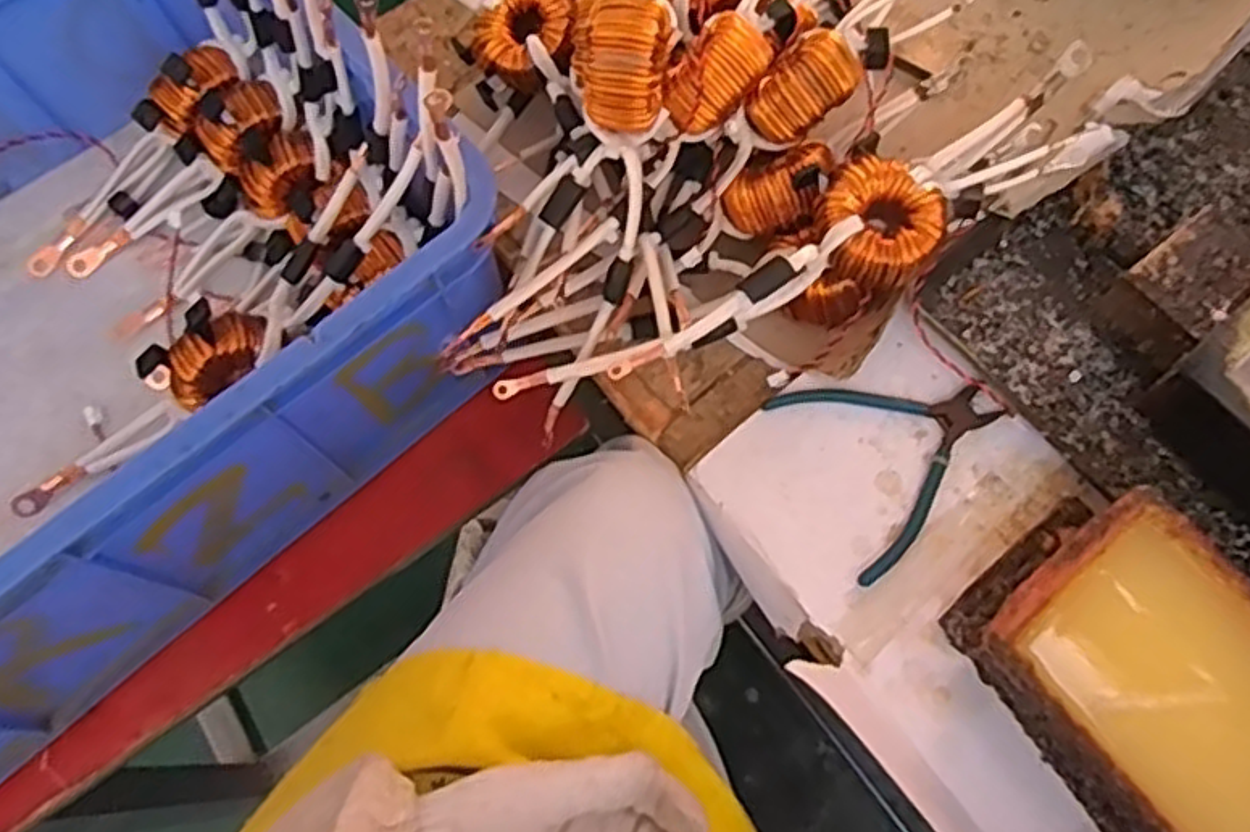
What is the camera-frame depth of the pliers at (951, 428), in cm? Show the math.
Edges: (761, 410), (1007, 410)
Real size parallel to the image plane ≈ 15.7 cm
Apparent size = 1007 − 761 = 246 px
Focal length ≈ 910 px
Distance = focal length × real size / apparent size = 910 × 15.7 / 246 = 58.1 cm
